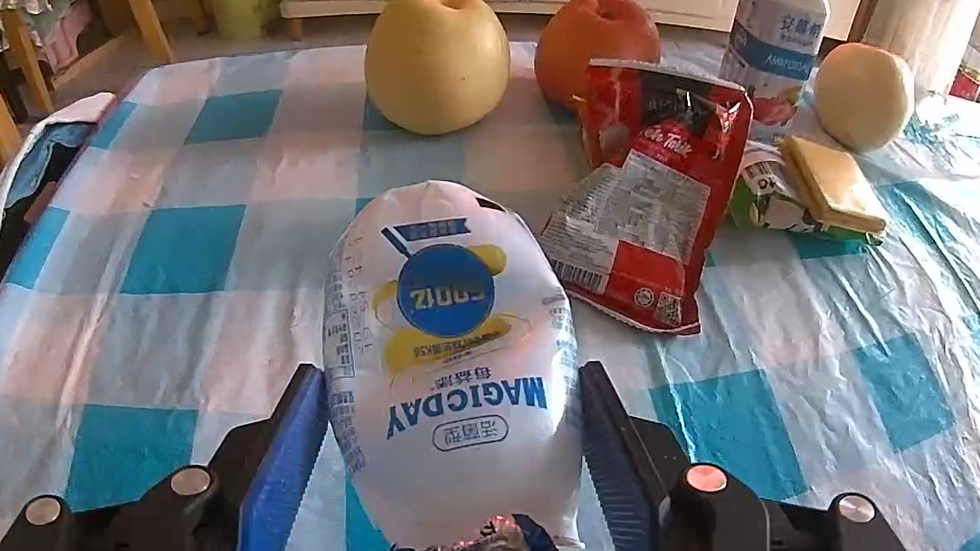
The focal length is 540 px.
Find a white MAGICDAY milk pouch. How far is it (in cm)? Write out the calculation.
Position in the image: (449, 353)
Endpoints: (327, 381), (575, 369)
Size in the image = sqrt((575 - 327)^2 + (381 - 369)^2) = 248 px
True size ≈ 5.4 cm
Distance from the camera = focal length * true size / size in the image = 540 * 5.4 / 248 = 11.8 cm
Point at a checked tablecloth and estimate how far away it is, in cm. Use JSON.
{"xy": [149, 275], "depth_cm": 21.8}
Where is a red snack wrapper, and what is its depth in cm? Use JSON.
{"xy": [653, 205], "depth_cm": 20.9}
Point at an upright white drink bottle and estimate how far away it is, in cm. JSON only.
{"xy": [783, 23], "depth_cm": 24.4}
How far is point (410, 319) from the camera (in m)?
0.118
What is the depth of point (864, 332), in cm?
20.2
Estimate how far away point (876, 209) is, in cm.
22.2
